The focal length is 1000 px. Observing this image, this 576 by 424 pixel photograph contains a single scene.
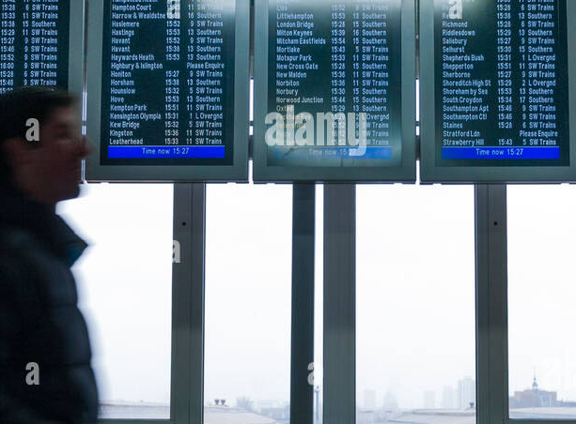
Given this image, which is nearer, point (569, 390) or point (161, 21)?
point (161, 21)

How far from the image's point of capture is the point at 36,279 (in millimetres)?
2246

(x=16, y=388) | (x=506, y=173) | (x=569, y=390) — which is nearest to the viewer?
(x=16, y=388)

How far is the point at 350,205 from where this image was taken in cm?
663

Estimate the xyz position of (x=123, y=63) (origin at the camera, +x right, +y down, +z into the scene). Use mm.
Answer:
(-815, -740, 4942)

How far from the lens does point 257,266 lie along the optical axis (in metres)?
6.72

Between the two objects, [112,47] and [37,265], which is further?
[112,47]

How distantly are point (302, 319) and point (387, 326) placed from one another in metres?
1.73

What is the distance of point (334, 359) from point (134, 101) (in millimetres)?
2489

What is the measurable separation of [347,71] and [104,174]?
1.29 m

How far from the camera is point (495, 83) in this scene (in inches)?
192

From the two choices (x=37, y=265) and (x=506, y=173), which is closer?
(x=37, y=265)

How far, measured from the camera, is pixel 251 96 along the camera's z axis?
4.95 m

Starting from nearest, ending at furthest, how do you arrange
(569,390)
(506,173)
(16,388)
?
(16,388) < (506,173) < (569,390)

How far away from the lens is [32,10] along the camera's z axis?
4999mm

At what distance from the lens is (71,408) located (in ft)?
7.24

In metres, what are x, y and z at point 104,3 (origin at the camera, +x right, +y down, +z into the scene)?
(-0.92, -1.05, 4.99)

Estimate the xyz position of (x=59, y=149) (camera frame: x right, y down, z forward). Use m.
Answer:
(-0.55, -0.15, 2.43)

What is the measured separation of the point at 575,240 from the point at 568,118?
200 centimetres

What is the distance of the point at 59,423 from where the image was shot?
218cm

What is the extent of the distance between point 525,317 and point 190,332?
2223mm

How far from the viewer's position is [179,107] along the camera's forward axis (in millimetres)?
4903

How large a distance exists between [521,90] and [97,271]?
320 cm
